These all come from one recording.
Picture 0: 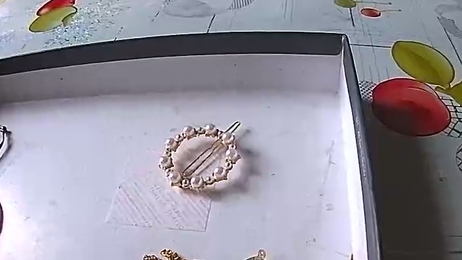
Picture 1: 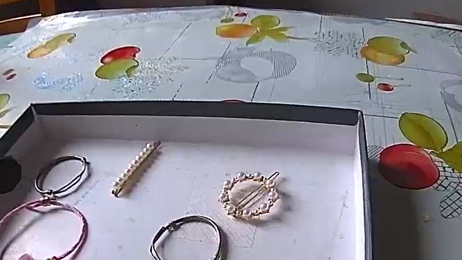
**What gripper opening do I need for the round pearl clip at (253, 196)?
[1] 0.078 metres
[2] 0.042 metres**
2

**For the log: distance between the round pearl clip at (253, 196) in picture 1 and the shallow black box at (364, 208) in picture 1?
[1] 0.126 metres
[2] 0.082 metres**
2

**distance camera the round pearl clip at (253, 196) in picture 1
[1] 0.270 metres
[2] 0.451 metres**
1

